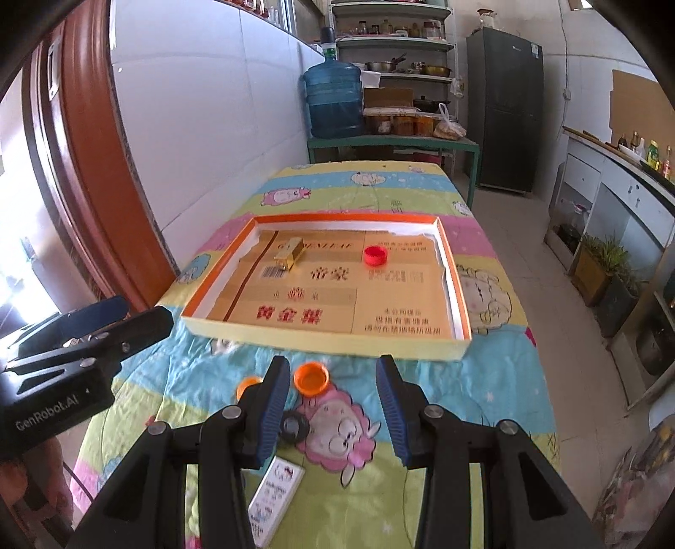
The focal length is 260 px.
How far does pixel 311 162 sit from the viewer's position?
1.120 m

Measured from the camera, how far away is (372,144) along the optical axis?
102.6 cm

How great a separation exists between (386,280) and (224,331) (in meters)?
0.192

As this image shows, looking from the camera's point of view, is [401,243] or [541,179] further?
[541,179]

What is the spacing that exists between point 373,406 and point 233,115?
2.113 feet

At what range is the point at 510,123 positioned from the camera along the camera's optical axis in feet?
4.474

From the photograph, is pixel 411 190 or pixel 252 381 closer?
pixel 252 381

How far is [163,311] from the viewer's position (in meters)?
0.121

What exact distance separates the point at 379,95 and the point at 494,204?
122.1cm

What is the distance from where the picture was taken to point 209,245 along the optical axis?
0.424 m

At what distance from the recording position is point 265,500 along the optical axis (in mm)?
140

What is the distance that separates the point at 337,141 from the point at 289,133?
29.4 centimetres

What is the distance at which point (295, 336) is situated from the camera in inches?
9.08

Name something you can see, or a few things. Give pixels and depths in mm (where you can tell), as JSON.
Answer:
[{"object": "small gold block", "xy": [291, 254], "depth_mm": 338}, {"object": "black ring", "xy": [294, 427]}, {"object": "red cap", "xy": [376, 256], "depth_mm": 337}, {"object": "printed card", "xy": [276, 490], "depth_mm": 146}, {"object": "shallow orange-rimmed box", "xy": [321, 338], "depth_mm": 227}, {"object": "orange cap", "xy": [311, 379], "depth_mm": 220}]

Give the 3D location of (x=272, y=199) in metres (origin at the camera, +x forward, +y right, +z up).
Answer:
(0.544, -0.139, 0.214)

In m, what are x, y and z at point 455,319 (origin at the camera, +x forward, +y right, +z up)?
(0.245, 0.124, -0.025)

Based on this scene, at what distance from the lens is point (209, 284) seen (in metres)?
0.304

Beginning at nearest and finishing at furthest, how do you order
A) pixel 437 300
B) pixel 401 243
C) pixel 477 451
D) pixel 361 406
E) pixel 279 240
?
1. pixel 477 451
2. pixel 361 406
3. pixel 437 300
4. pixel 401 243
5. pixel 279 240
